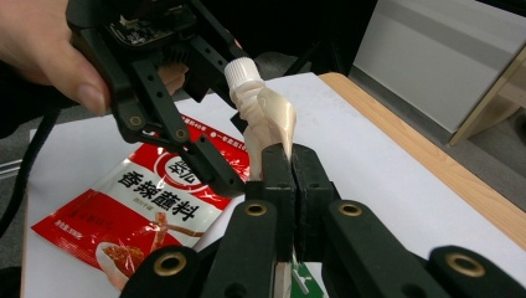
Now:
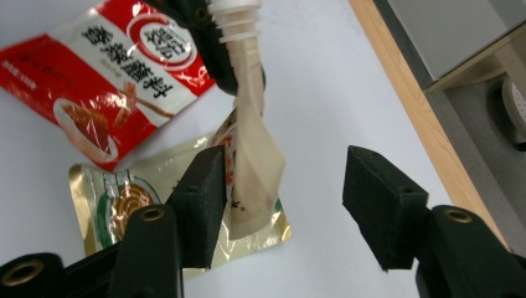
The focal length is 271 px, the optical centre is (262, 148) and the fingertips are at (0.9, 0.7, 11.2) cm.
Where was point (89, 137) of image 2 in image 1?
[128, 273]
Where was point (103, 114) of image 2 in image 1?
[139, 248]
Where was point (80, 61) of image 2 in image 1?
[118, 204]
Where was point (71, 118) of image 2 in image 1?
[111, 259]
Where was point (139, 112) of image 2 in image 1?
[171, 237]
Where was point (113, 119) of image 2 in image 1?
[148, 250]
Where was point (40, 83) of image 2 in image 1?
[85, 232]
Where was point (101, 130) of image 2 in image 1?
[137, 264]
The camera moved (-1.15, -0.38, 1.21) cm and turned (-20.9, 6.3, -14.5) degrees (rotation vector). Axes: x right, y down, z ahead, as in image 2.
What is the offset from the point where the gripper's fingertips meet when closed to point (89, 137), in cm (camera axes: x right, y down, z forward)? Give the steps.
In image 1: (128, 273)
Lens distortion: small
Corrected for the turn = (128, 273) rotated by (20.9, -6.3, 14.5) degrees = (85, 132)
Shift in y = 132 - 137 = -5 px, too small to triangulate
Estimated depth ≈ 24.5 cm
Right of the camera ≈ -15.8 cm
Down from the camera ≈ -1.0 cm
Offset = (right, down, depth) - fingertips = (-15.8, -1.0, 24.5) - (0.9, 0.7, 11.2) = (-16.7, -1.7, 13.3) cm
Would the fingertips close on that exact spot? no
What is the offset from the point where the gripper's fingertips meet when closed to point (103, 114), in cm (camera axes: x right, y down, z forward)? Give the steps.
In image 1: (139, 248)
Lens distortion: small
Corrected for the turn = (139, 248) rotated by (20.9, -6.3, 14.5) degrees = (98, 111)
Shift in x = 98 - 103 = -5 px, too small to triangulate
Estimated depth ≈ 25.2 cm
Right of the camera = (x - centre x) · depth / focal length = (103 - 262) · 25.2 / 271 = -14.8 cm
Down from the camera = (y - centre y) · depth / focal length = (114 - 148) · 25.2 / 271 = -3.2 cm
Offset = (right, down, depth) - fingertips = (-14.8, -3.2, 25.2) - (0.9, 0.7, 11.2) = (-15.7, -3.9, 14.0) cm
Would the fingertips close on that exact spot? no
